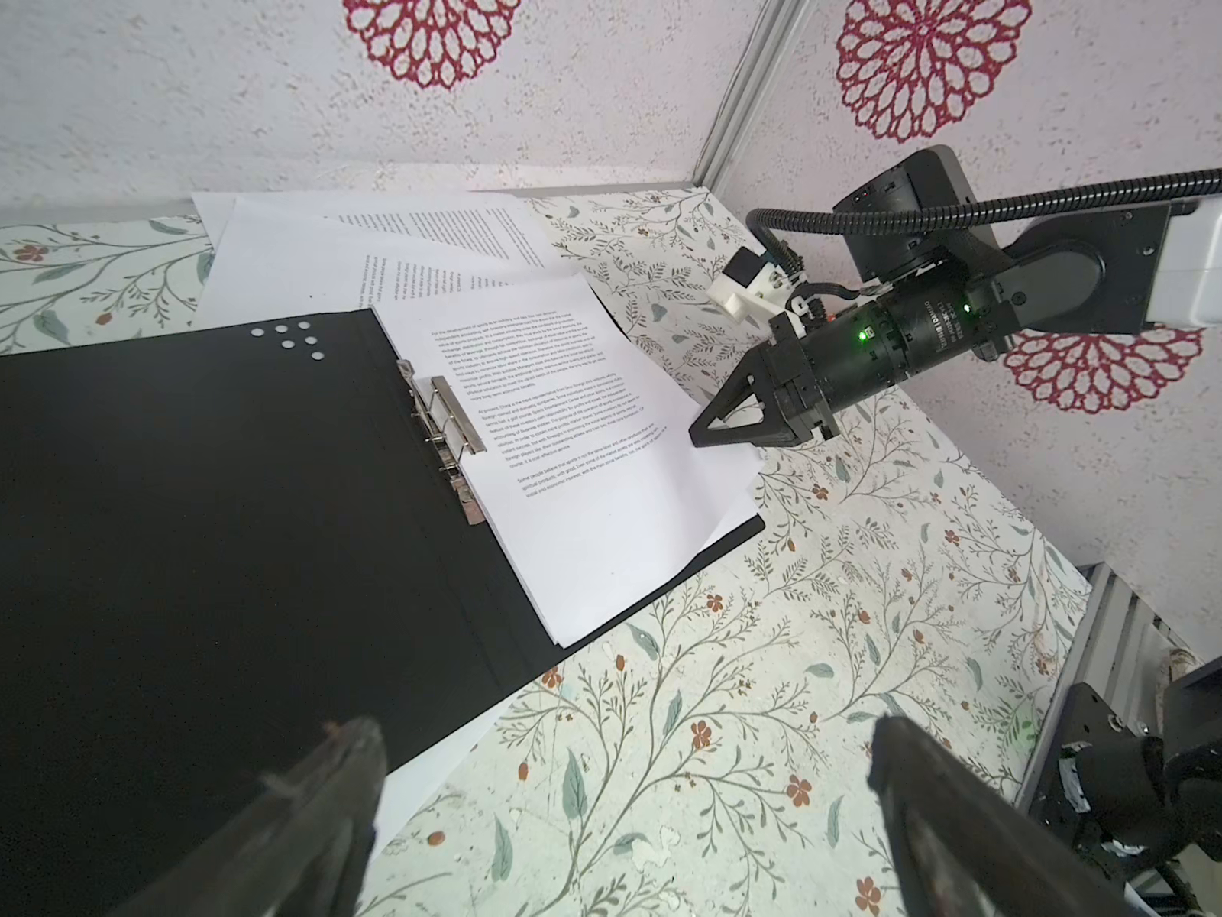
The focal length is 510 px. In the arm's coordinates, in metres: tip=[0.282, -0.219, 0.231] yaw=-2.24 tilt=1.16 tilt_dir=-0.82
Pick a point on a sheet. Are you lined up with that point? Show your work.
Sheet: pixel (606, 501)
Going straight down, the gripper lands at: (481, 840)
Error right in the image ≈ 0.058 m
Error up in the image ≈ 0.203 m
Image right, in the arm's axes = (cos(yaw), sin(yaw)) = (cos(-2.24), sin(-2.24)) = (-0.620, -0.784)
Image up, in the arm's axes = (-sin(yaw), cos(yaw)) = (0.784, -0.620)
Move = error right · image right + error up · image up = 0.058 · (-0.620, -0.784) + 0.203 · (0.784, -0.620) = (0.123, -0.171) m
New position = tip + move = (0.282, -0.219) + (0.123, -0.171) = (0.405, -0.390) m
Distance to move = √(0.123² + (-0.171)²) = 0.211 m
Lined up (within 0.02 m)? 0.211 ≥ 0.02, so no
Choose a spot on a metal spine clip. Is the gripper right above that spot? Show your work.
Metal spine clip: pixel (463, 441)
Going straight down, the gripper lands at: (481, 840)
Error right in the image ≈ -0.055 m
Error up in the image ≈ 0.226 m
Image right, in the arm's axes = (cos(yaw), sin(yaw)) = (cos(-2.24), sin(-2.24)) = (-0.620, -0.784)
Image up, in the arm's axes = (-sin(yaw), cos(yaw)) = (0.784, -0.620)
Move = error right · image right + error up · image up = -0.055 · (-0.620, -0.784) + 0.226 · (0.784, -0.620) = (0.211, -0.097) m
New position = tip + move = (0.282, -0.219) + (0.211, -0.097) = (0.493, -0.316) m
Distance to move = √(0.211² + (-0.097)²) = 0.232 m
Lined up (within 0.02 m)? 0.232 ≥ 0.02, so no
